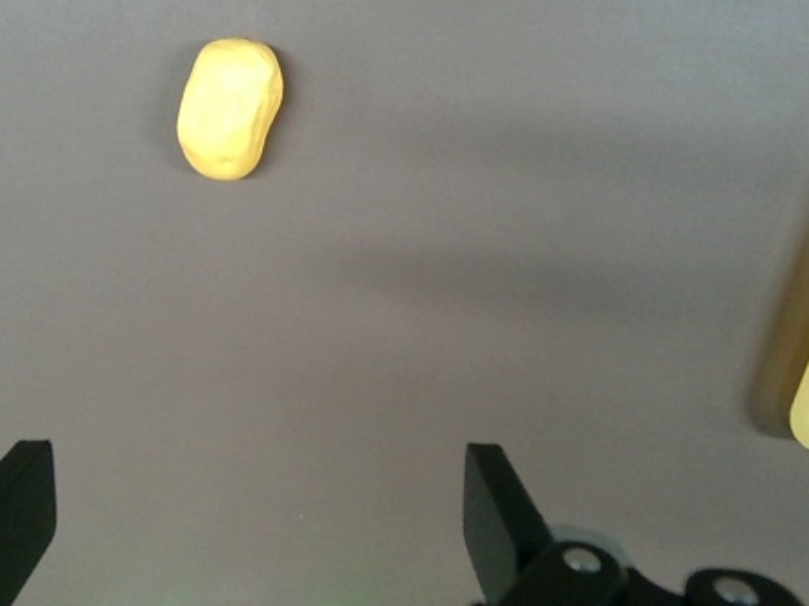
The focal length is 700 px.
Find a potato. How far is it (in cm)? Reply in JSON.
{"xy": [229, 108], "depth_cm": 43.9}
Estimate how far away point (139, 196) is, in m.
0.506
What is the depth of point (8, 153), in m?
0.503
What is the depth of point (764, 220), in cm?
48.1
